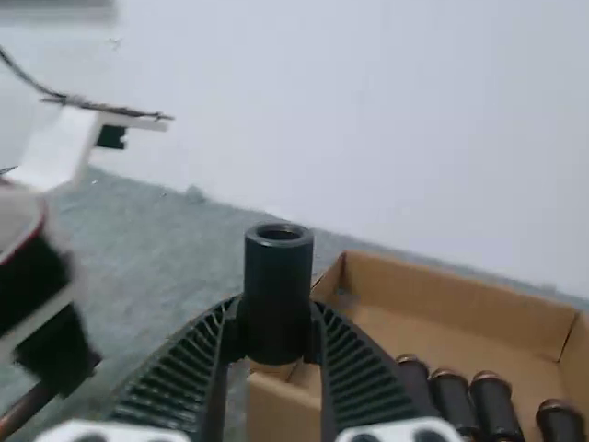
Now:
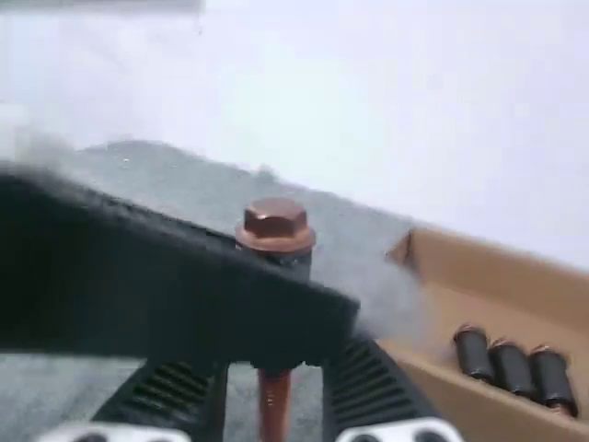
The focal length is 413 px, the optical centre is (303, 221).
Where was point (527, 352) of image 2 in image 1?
[469, 380]
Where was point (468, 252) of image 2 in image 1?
[405, 272]
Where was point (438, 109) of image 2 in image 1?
[369, 123]
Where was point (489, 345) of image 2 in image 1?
[429, 376]
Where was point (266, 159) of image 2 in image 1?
[196, 178]
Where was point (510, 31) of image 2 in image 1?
[435, 44]
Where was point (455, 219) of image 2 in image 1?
[392, 235]
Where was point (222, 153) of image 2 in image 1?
[147, 173]
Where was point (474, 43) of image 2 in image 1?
[401, 56]
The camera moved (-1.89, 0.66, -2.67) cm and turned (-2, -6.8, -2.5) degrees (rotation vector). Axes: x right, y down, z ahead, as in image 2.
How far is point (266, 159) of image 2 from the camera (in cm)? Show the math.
Match in image 1: (196, 178)
Lens distortion: small
Without the rotation = (196, 178) rotated by (2, 6.8, 2.5) degrees = (249, 161)
Parallax in x = 249 - 266 = -17 px
Pixels from centre = 249 - 303 = -54 px
Depth = (focal length * move right - pixels from centre * move ahead) / parallax = (413 * (-1.89) - (-54) * (-2.67)) / (-17) = (-780.57 - 144.18) / (-17) = -924.75 / (-17) = 54.4 cm
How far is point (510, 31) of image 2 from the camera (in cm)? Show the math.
Match in image 1: (435, 44)
Lens distortion: small
Without the rotation = (435, 44) rotated by (2, 6.8, 2.5) degrees = (503, 25)
Parallax in x = 503 - 510 = -7 px, too small to triangulate
Estimated depth ~ 37.8 cm
